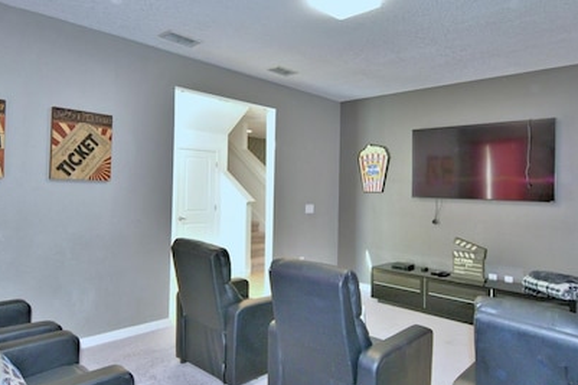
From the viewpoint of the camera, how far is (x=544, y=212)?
15.0ft

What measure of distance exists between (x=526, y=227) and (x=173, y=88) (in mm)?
4056

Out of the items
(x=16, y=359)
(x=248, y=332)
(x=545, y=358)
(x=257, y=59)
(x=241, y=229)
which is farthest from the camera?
(x=241, y=229)

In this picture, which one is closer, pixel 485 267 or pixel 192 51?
pixel 192 51

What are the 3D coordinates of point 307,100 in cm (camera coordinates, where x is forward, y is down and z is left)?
(579, -129, -25)

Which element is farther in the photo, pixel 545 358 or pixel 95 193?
pixel 95 193

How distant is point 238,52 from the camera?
4091 mm

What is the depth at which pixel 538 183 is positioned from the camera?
453 centimetres

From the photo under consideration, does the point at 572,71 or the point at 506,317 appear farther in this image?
the point at 572,71

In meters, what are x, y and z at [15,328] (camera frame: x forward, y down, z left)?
(2.22, 0.73, 1.49)

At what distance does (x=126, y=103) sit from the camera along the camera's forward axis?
12.4 feet

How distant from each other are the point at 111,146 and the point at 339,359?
2.74 metres

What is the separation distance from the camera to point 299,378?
7.75ft

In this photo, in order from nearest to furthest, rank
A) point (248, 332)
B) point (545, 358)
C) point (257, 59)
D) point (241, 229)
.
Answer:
1. point (545, 358)
2. point (248, 332)
3. point (257, 59)
4. point (241, 229)

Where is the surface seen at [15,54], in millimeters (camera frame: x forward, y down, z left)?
(3106, -1078, 2133)

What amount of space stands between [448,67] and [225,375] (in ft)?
12.3

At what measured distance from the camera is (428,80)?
5040 mm

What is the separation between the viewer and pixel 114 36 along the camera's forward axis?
145 inches

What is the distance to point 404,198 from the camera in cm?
560

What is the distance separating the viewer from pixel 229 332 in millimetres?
2822

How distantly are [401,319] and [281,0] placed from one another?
3469 millimetres

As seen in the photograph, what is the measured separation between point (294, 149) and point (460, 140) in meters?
2.05

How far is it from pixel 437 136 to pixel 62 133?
418 centimetres
